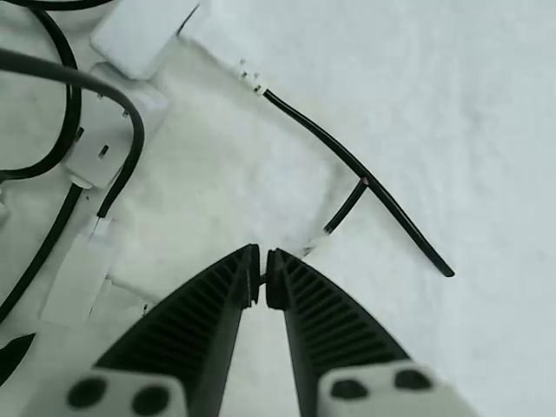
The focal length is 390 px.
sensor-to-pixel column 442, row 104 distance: 17.6 centimeters
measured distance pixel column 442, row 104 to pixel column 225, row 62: 9.7 centimeters
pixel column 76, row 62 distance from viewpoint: 17.4 centimeters
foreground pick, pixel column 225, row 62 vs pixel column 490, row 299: pixel column 225, row 62
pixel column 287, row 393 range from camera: 22.5 centimeters
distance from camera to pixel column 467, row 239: 19.4 centimeters
